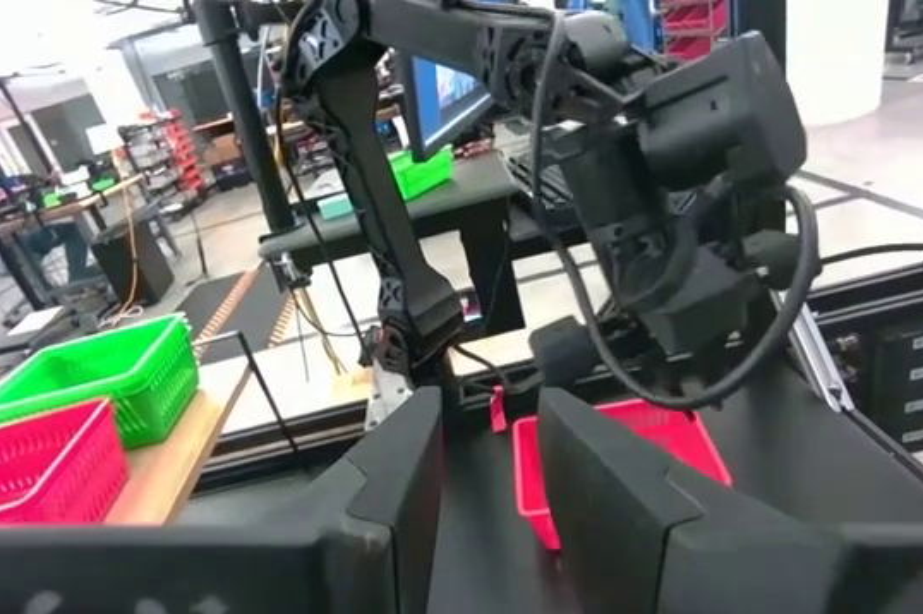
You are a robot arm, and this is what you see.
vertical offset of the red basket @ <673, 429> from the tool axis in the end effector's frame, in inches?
Down: 7.5 inches
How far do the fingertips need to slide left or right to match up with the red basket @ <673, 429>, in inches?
Right: 7.2 inches
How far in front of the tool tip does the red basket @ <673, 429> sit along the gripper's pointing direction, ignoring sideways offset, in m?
Approx. 0.303 metres
